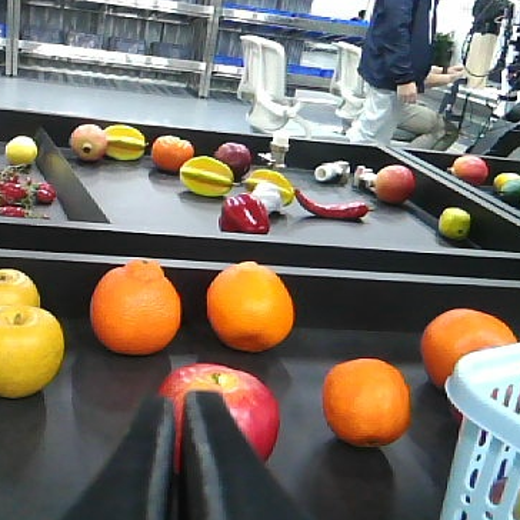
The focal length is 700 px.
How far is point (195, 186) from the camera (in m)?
1.323
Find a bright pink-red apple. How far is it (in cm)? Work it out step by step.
Position in the image: (393, 186)
Opposite edges: (375, 184), (415, 184)
Apparent span = 415 - 375 = 40 px
Actual span ≈ 7.7 cm
Depth = focal length · actual span / apparent span = 700 · 7.7 / 40 = 134.8 cm
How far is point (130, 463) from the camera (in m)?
0.091
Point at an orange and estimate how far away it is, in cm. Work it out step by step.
Position in the image: (247, 302)
Opposite edges: (229, 266), (270, 348)
Apparent span = √((270 - 229)² + (348 - 266)²) = 92 px
Actual span ≈ 9.7 cm
Depth = focal length · actual span / apparent span = 700 · 9.7 / 92 = 73.8 cm
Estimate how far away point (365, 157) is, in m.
1.631
